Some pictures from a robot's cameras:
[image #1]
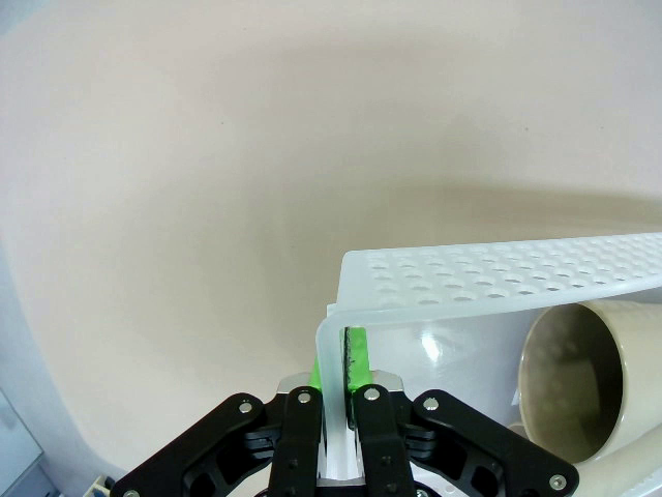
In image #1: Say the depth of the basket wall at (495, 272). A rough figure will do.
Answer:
Roughly 124 millimeters.
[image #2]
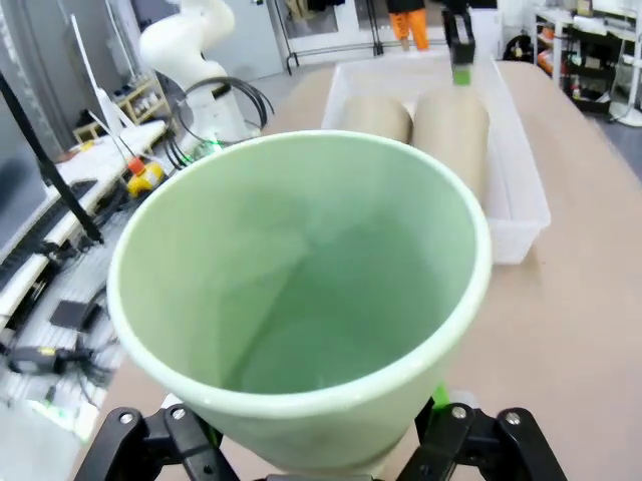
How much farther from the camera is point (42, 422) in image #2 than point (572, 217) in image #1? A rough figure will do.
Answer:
162 millimeters.
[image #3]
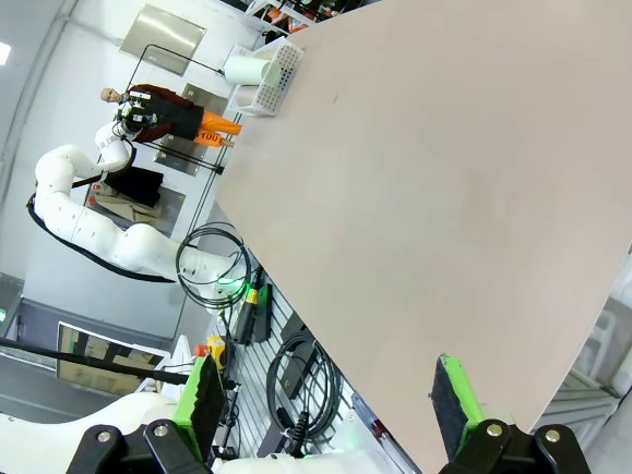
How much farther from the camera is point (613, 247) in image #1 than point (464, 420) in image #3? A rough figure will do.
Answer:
42 millimeters.
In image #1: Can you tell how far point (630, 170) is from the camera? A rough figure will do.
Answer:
Roughly 177 millimeters.
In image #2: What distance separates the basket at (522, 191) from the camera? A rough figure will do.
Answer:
Roughly 313 millimeters.
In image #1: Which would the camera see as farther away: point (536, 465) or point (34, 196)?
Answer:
Point (34, 196).
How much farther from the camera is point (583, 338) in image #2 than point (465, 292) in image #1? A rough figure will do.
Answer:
136 millimeters.
